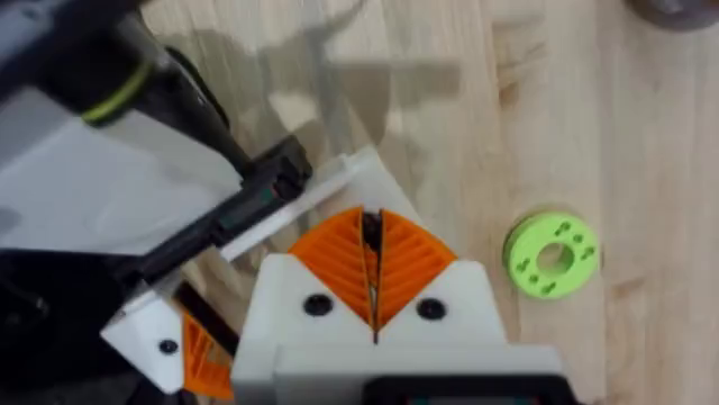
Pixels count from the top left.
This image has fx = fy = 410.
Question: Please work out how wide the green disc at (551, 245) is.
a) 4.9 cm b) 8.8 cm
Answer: b

